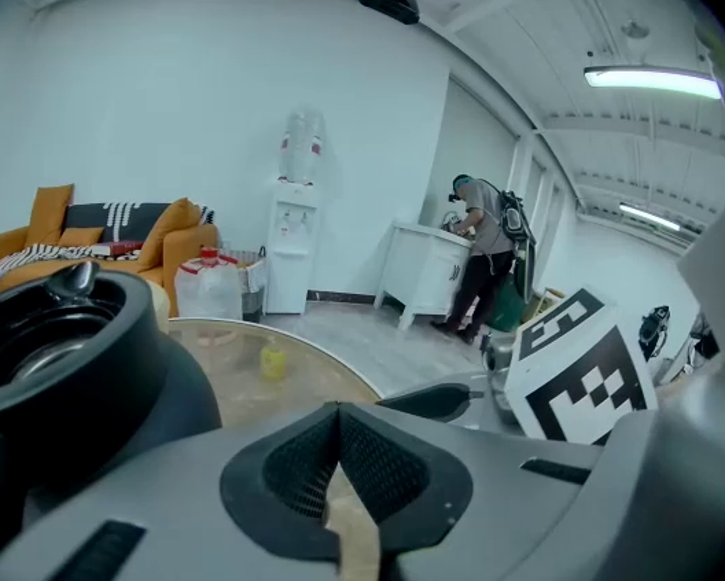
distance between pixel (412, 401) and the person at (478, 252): 1.68 m
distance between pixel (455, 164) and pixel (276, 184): 1.79 m
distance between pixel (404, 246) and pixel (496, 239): 0.72 m
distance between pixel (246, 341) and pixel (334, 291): 1.42 m
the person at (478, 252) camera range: 1.55 m
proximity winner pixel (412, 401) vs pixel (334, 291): pixel (412, 401)
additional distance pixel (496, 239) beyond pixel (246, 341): 1.11 m
